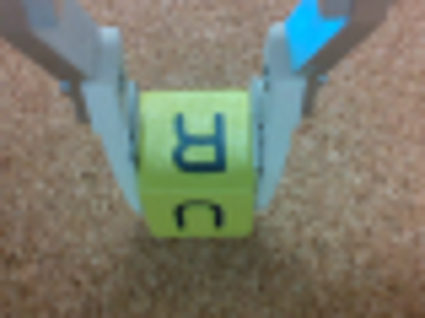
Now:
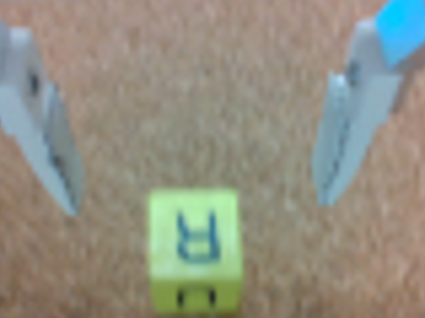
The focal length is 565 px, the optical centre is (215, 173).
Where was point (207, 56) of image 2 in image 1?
[235, 2]
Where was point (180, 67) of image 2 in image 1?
[206, 14]
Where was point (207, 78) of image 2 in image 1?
[236, 25]
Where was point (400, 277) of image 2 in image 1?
out of view
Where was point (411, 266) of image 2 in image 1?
out of view
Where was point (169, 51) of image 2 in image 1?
out of view
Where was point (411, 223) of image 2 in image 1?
out of view
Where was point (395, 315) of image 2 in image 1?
out of view
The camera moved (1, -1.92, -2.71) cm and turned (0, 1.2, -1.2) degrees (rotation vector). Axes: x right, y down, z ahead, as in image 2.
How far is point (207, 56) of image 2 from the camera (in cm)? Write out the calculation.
Same point in image 1: (235, 2)
Lens distortion: small
Corrected for the turn = (235, 2) rotated by (0, -1.2, 1.2) degrees = (227, 2)
Shift in y = 2 - 56 = -54 px
Pixels from centre = 2 - 173 = -171 px
Depth = (focal length * move down - pixels from centre * move ahead) / shift = (565 * (-1.92) - (-171) * (-2.71)) / (-54) = (-1084.8 - 463.41) / (-54) = -1548.21 / (-54) = 28.7 cm
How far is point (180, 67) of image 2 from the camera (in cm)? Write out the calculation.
Same point in image 1: (206, 14)
Lens distortion: small
Corrected for the turn = (206, 14) rotated by (0, -1.2, 1.2) degrees = (197, 14)
Shift in y = 14 - 67 = -53 px
Pixels from centre = 14 - 173 = -159 px
Depth = (focal length * move down - pixels from centre * move ahead) / shift = (565 * (-1.92) - (-159) * (-2.71)) / (-53) = (-1084.8 - 430.89) / (-53) = -1515.69 / (-53) = 28.6 cm
